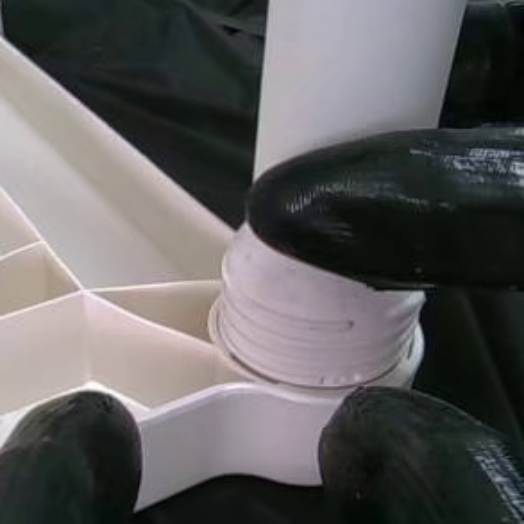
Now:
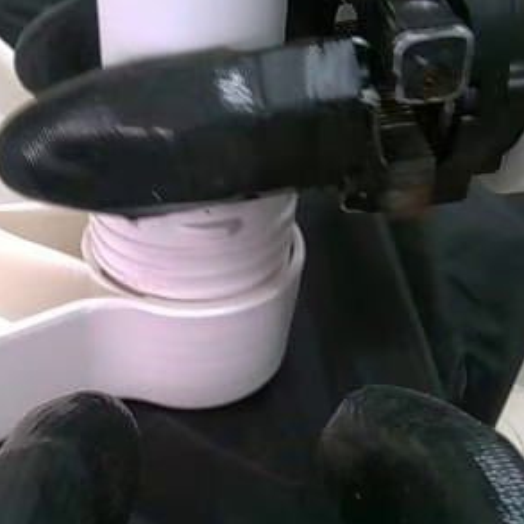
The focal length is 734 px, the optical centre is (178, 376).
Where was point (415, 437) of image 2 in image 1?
on the gripper
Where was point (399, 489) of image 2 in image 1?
on the gripper
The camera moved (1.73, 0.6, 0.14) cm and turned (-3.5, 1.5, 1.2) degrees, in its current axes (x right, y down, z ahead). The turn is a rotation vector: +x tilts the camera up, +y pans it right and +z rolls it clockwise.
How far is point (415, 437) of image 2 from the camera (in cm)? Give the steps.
Same point in image 1: it moves with the camera, so can't triangulate
Estimated depth ≈ 7.5 cm
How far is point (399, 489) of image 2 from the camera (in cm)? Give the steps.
Same point in image 1: it moves with the camera, so can't triangulate
Estimated depth ≈ 7.5 cm
